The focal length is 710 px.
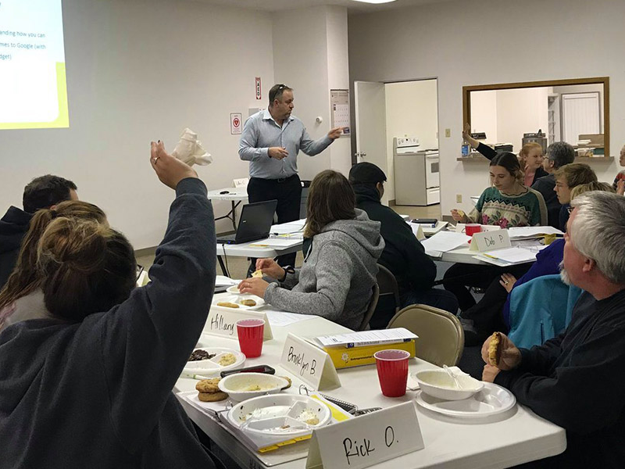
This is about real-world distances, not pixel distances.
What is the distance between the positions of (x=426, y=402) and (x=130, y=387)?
0.83m

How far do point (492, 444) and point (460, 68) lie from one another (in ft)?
27.9

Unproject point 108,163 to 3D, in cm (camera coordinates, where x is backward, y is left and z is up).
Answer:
(-779, 225, 78)

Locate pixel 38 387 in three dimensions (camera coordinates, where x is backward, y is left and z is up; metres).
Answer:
(-1.35, 0.52, -0.29)

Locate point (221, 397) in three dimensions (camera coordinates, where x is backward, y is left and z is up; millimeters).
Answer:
(-1872, 241, -432)

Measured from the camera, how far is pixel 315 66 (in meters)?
9.34

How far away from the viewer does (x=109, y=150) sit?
7.78 metres

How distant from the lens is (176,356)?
135 centimetres

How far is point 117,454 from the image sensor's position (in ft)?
4.46

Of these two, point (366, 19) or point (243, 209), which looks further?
point (366, 19)

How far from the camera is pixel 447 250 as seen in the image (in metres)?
4.10

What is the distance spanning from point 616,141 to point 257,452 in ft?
26.5

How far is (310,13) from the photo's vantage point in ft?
30.5

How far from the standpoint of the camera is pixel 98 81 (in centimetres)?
761

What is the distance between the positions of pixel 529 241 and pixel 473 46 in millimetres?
5675

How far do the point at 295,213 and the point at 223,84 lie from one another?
10.4ft

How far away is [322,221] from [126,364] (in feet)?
6.03

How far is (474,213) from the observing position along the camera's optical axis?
5.19 metres

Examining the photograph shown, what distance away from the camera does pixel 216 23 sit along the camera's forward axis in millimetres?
8897

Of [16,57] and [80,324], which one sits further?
[16,57]

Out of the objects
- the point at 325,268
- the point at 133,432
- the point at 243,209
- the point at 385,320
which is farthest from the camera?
the point at 243,209

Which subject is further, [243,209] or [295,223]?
[295,223]

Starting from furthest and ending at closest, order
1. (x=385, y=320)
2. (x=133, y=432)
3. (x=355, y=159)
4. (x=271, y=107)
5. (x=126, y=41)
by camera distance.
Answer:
1. (x=355, y=159)
2. (x=126, y=41)
3. (x=271, y=107)
4. (x=385, y=320)
5. (x=133, y=432)
